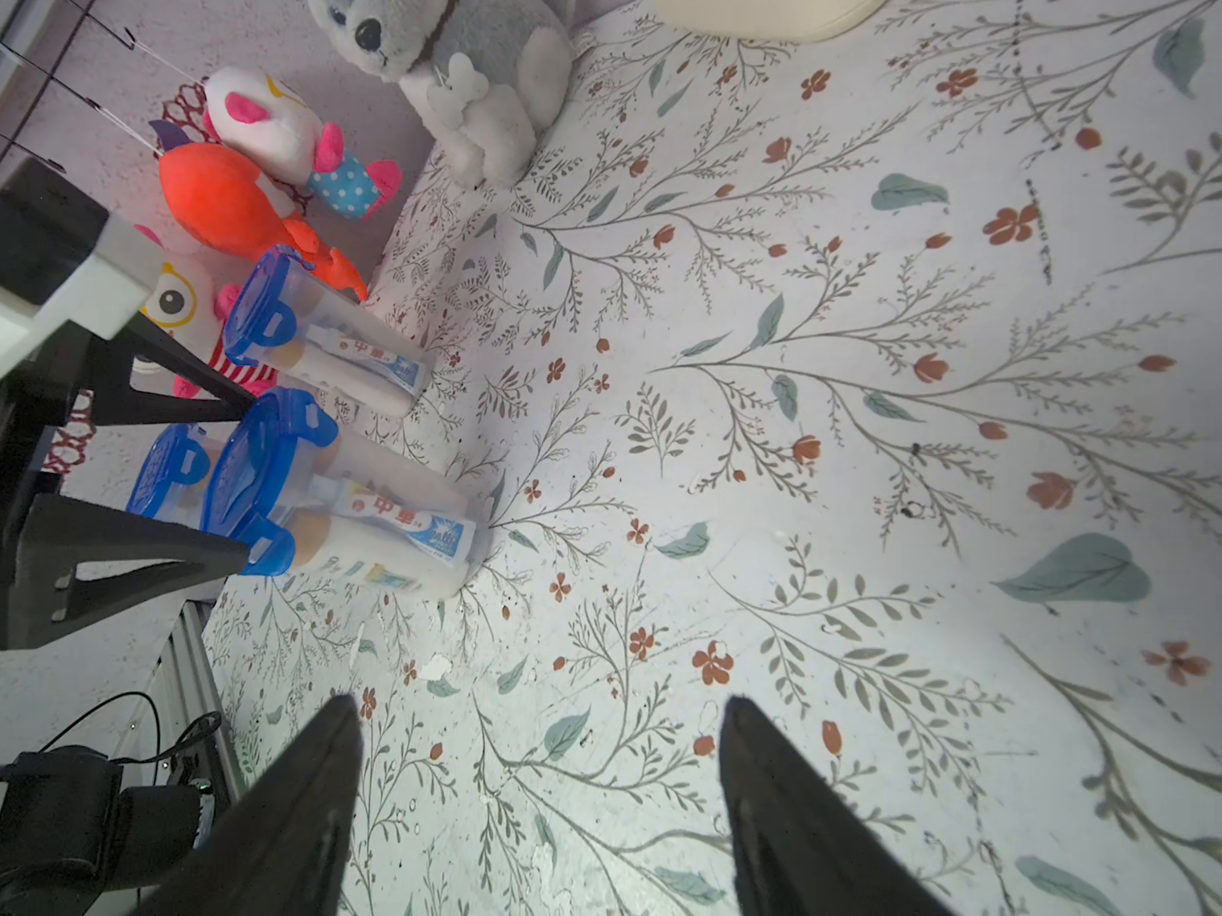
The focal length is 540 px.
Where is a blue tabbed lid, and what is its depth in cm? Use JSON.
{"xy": [178, 458], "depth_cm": 40.5}
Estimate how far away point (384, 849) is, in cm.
31.6
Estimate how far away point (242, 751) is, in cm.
47.0
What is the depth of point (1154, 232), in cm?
18.2
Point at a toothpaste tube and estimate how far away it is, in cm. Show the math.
Pixel: (334, 341)
Edges: (311, 325), (417, 380)
Size in the image = sqrt((417 - 311)^2 + (380 - 325)^2) = 119 px
Real size: about 9.4 cm
Distance = focal length * real size / size in the image = 540 * 9.4 / 119 = 42.7 cm
